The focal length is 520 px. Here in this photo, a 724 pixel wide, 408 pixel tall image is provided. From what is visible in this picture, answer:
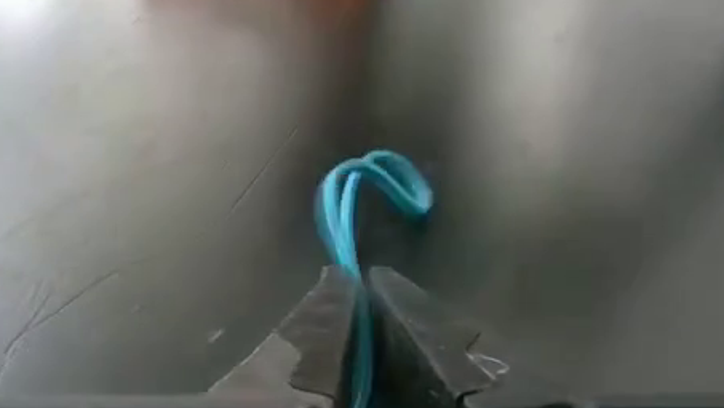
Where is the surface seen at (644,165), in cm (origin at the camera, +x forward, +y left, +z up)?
(15.6, -8.1, 1.1)

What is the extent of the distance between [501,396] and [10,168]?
171 mm

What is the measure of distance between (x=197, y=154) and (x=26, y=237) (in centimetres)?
5.6

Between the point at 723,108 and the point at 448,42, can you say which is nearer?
the point at 723,108

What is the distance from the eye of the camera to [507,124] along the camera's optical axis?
0.170 meters

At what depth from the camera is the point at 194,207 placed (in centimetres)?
14.9

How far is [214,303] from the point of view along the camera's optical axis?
0.417ft

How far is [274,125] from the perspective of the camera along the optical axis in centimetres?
17.2

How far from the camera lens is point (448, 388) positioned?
2.42 inches

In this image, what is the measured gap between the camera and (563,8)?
0.707ft

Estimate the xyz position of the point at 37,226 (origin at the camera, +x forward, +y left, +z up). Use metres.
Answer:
(0.145, 0.096, -0.007)

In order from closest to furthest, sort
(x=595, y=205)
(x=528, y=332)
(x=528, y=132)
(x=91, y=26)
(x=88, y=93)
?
(x=528, y=332) < (x=595, y=205) < (x=528, y=132) < (x=88, y=93) < (x=91, y=26)

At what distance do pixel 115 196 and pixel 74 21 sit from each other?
123 millimetres

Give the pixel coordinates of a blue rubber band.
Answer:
[347,226]

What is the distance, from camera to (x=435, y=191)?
0.151 metres

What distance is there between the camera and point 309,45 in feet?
0.669

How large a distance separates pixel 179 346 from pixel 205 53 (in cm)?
12.8
